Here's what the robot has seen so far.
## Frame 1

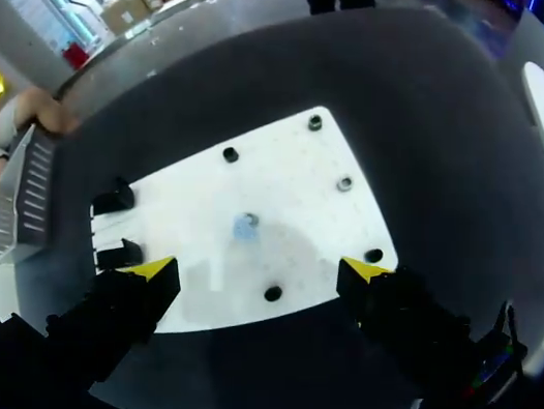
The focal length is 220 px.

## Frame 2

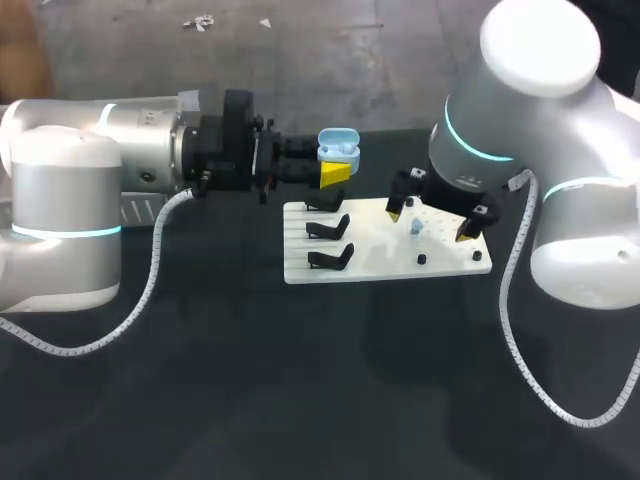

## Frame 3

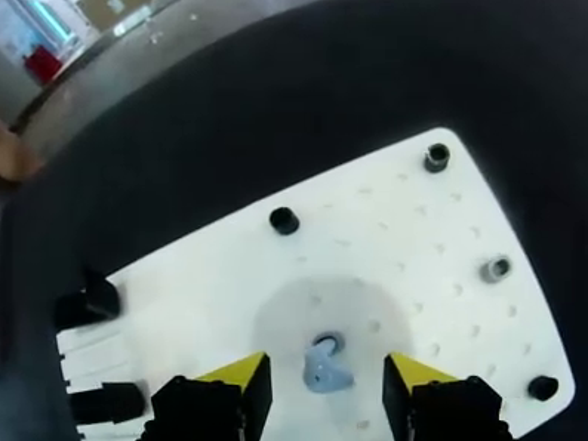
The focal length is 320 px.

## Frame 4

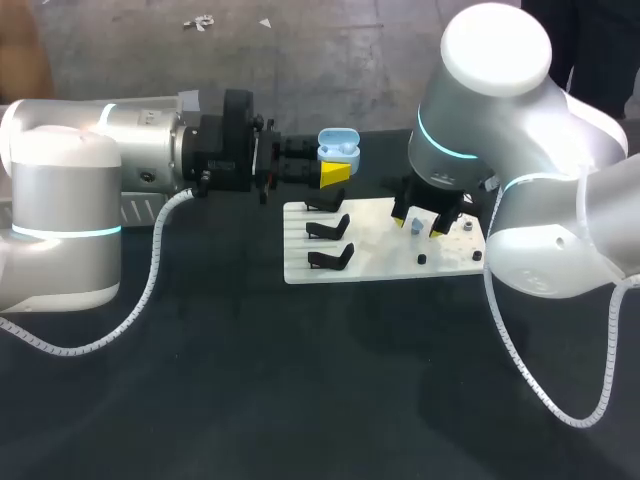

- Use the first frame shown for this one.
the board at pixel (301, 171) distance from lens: 17.6 centimeters
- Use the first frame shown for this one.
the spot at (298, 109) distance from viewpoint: 19.7 centimeters
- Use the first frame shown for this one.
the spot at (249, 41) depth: 23.6 centimeters
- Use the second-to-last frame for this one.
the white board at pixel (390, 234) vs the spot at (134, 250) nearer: the white board at pixel (390, 234)
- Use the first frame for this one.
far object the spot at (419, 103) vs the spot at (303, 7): the spot at (303, 7)
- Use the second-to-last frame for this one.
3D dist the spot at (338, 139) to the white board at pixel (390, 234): 6.3 centimeters
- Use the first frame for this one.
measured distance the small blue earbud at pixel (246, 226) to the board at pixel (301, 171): 6.2 centimeters
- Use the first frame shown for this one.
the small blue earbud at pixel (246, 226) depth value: 16.8 centimeters
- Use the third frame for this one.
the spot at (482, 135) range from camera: 14.6 centimeters
